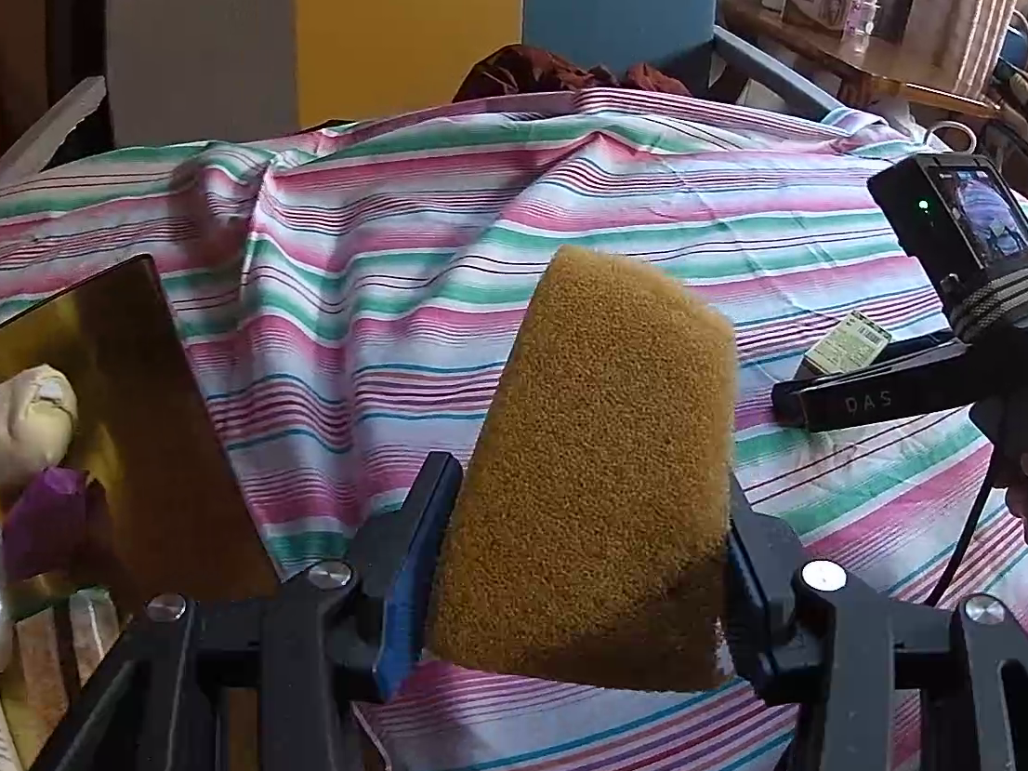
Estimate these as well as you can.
For a 20 millimeters opening, is the tan sponge narrow enough? Yes or no?
no
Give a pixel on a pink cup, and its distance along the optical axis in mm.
pink cup not visible
Locate a striped sheet and estimate the distance from the camera (mm).
(364, 258), 329 millimeters
